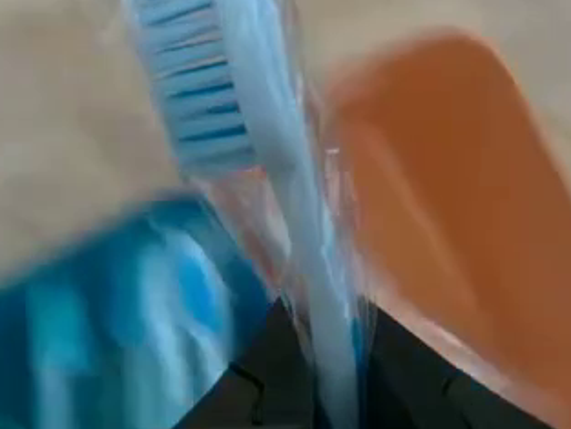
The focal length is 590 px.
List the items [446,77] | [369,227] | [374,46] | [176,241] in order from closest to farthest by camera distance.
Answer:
[176,241] → [446,77] → [369,227] → [374,46]

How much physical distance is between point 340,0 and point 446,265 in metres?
0.156

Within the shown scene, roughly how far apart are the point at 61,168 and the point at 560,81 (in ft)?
1.102

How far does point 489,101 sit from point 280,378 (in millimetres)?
226

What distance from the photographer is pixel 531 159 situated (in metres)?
0.268

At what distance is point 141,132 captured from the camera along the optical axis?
0.256 metres

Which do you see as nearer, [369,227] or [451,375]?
[451,375]

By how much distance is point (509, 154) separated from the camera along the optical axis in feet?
0.899

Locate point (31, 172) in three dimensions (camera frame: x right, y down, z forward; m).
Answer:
(-0.100, -0.017, 0.230)

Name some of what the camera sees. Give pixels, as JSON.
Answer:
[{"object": "light blue toothbrush", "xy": [228, 81]}]

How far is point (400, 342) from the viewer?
0.085m

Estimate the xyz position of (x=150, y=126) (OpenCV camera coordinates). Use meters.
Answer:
(-0.060, -0.038, 0.259)

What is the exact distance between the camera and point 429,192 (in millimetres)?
308

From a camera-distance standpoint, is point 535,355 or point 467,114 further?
point 535,355

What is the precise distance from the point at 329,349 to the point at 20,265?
175 mm

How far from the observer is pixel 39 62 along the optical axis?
0.240 metres

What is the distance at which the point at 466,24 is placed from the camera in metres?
0.375

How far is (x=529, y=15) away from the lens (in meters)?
0.408
